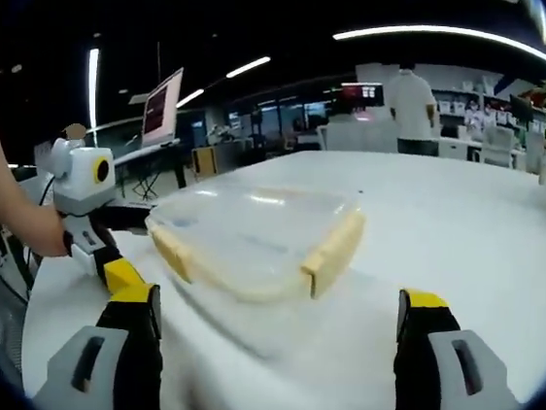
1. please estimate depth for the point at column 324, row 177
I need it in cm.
51 cm
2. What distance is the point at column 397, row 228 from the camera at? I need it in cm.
22 cm
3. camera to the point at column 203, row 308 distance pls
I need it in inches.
6 in
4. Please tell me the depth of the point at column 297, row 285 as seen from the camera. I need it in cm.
8 cm
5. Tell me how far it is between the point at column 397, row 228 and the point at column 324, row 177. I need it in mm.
304 mm
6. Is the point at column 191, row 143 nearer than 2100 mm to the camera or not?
no
